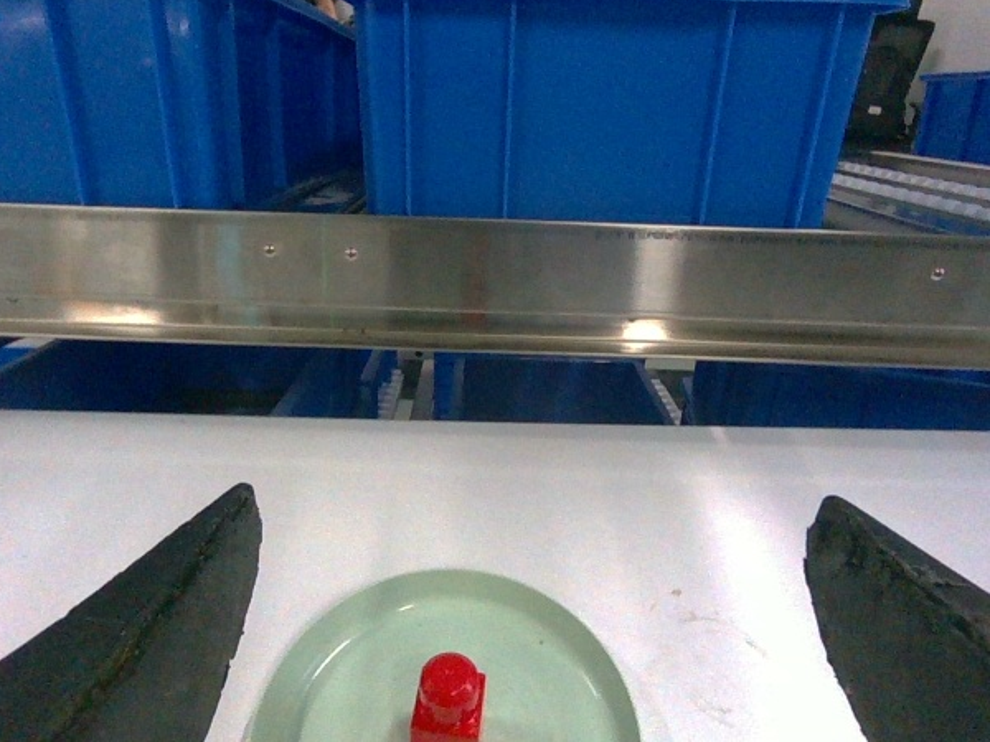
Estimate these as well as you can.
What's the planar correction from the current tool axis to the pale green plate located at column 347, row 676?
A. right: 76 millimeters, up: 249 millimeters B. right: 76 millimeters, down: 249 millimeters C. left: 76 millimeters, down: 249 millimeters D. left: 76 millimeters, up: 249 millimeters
C. left: 76 millimeters, down: 249 millimeters
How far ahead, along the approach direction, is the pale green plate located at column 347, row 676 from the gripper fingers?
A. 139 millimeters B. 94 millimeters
A. 139 millimeters
